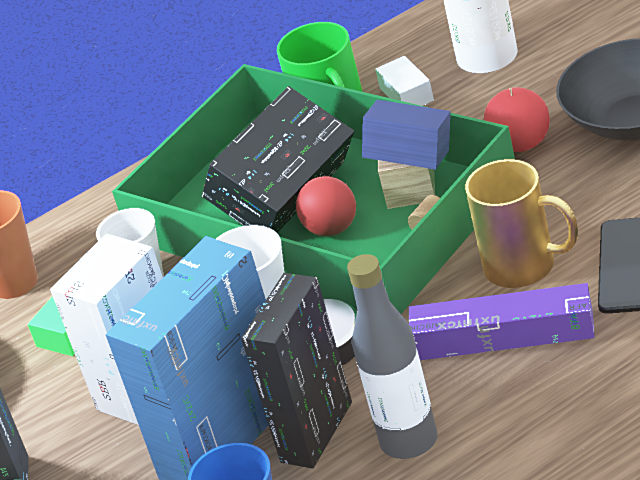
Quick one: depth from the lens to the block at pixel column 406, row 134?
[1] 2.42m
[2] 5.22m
1

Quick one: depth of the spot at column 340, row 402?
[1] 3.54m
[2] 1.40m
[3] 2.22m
3

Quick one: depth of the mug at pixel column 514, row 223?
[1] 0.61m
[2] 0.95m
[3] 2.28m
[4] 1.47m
3

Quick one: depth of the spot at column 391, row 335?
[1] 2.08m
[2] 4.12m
1

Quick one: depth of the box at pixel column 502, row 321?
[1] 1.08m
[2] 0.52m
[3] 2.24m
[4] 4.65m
3

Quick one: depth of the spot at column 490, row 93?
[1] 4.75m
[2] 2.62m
2

